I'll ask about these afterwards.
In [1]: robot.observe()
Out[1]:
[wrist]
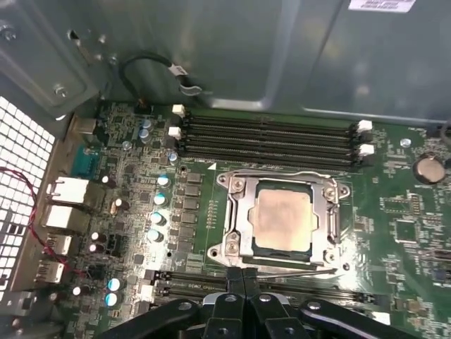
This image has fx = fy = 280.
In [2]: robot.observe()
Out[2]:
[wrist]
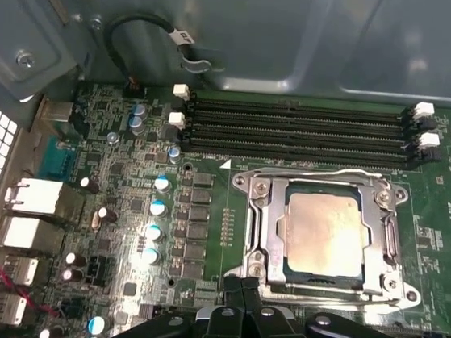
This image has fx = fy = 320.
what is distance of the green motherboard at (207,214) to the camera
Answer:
Close to 18.1 cm.
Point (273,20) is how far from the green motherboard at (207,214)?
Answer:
The distance is about 10.9 cm.
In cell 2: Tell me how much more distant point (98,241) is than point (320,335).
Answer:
Point (98,241) sits 7.5 cm further back.
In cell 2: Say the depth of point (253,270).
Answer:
Looks like 16.7 cm.
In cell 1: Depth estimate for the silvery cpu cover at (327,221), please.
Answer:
20.2 cm from the camera.
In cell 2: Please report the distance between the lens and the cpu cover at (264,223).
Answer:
Looks like 17.6 cm.
